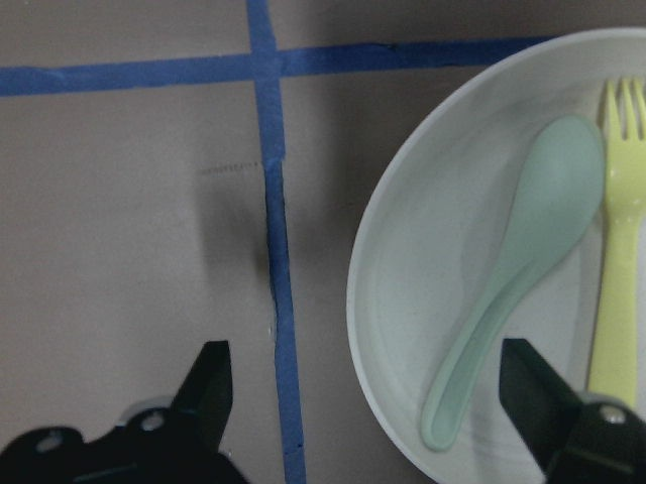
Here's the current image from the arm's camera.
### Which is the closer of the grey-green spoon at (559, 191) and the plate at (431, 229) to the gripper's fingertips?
The plate

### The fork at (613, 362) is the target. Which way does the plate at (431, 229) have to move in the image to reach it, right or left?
Right

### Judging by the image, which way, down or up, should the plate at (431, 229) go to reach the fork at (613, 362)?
Down

